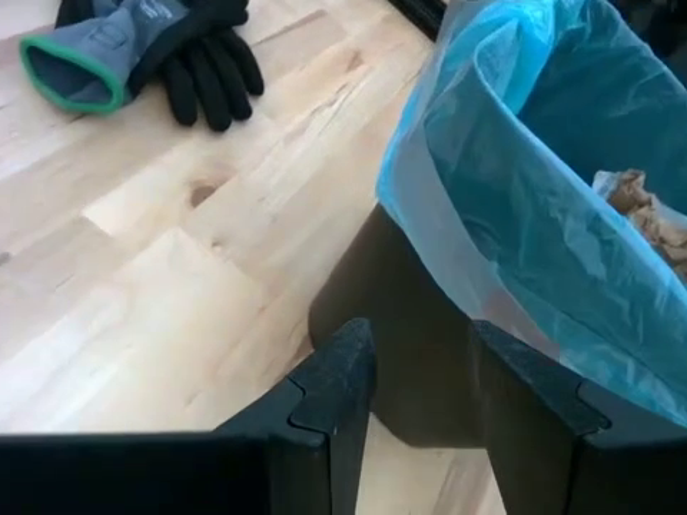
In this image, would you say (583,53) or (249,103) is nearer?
(583,53)

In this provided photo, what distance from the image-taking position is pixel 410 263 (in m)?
0.209

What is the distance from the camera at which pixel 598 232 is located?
14.1 cm

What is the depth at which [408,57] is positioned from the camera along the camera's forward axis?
58.3cm

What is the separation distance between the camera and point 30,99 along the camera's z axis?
0.334m

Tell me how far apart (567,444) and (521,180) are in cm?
10.6

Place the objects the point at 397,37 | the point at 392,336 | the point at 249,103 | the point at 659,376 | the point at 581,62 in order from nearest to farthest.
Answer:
the point at 659,376
the point at 392,336
the point at 581,62
the point at 249,103
the point at 397,37

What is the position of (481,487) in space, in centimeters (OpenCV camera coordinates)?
(10.7, 17.7, 34.6)

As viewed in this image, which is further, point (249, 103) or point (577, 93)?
point (249, 103)

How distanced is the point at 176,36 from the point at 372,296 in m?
0.281

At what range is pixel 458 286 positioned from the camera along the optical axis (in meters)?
0.167

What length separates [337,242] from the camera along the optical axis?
39.5cm

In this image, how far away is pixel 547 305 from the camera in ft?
0.515

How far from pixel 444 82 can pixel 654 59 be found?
0.194 metres

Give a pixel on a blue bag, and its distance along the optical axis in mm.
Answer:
(534, 186), 146 mm

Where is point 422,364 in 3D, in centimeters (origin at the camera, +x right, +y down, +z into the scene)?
(4.3, 5.7, 24.5)

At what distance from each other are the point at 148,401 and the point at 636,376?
25.3 centimetres

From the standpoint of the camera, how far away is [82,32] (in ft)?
1.084
